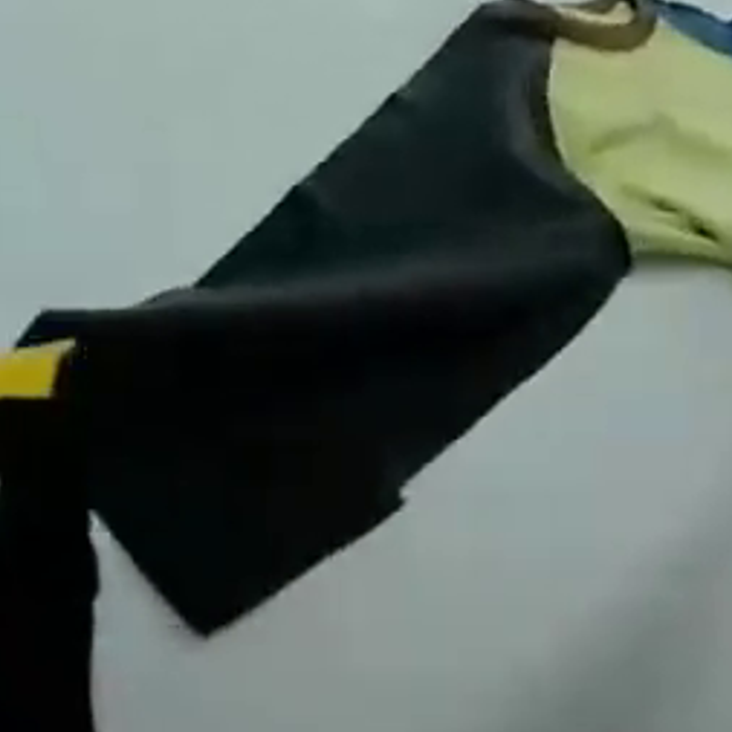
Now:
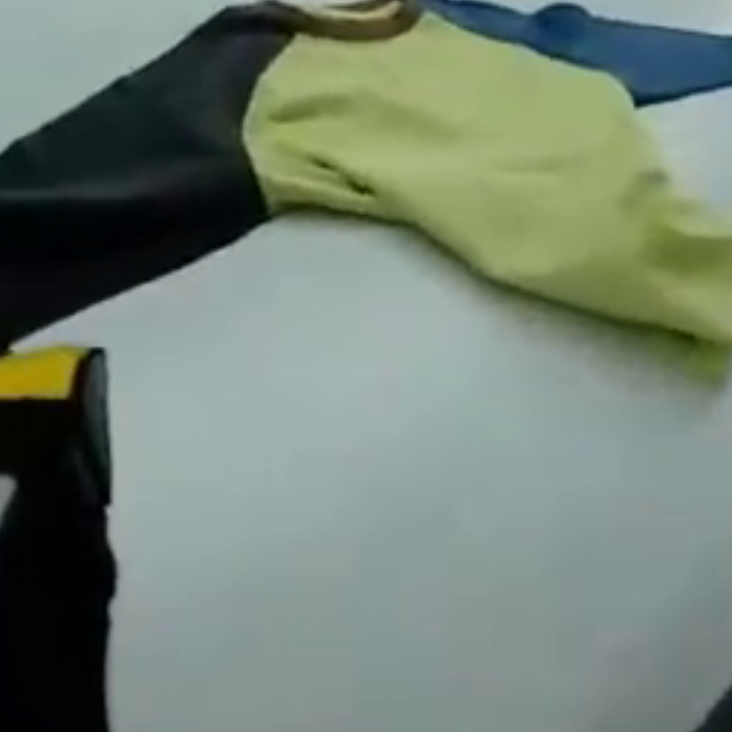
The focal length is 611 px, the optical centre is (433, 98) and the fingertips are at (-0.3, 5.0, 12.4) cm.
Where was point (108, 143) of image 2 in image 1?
[418, 183]
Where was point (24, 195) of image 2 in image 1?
[368, 280]
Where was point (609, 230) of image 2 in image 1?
out of view
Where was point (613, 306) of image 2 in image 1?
out of view
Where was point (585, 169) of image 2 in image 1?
out of view
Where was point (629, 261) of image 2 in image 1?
out of view
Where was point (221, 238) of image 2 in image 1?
[592, 307]
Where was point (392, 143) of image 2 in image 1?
[704, 177]
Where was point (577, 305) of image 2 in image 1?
out of view
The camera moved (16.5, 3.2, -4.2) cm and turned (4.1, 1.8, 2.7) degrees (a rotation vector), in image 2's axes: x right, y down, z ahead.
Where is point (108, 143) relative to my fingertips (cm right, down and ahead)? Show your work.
In image 1: (418, 183)
Lens distortion: too large to triangulate
Depth ≈ 29.0 cm
Right of the camera ≈ -17.2 cm
Down from the camera ≈ 2.4 cm
Offset = (right, down, depth) - fingertips = (-17.2, 2.4, 29.0) - (-0.3, 5.0, 12.4) = (-16.9, -2.6, 16.6) cm
If I closed now, would that point be between the fingertips? no
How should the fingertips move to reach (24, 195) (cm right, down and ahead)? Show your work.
In image 1: (368, 280)
Lens distortion: too large to triangulate
Depth ≈ 22.8 cm
Right of the camera ≈ -18.5 cm
Down from the camera ≈ 4.4 cm
Offset = (right, down, depth) - fingertips = (-18.5, 4.4, 22.8) - (-0.3, 5.0, 12.4) = (-18.2, -0.6, 10.4) cm
If I closed now, would that point be between the fingertips? no
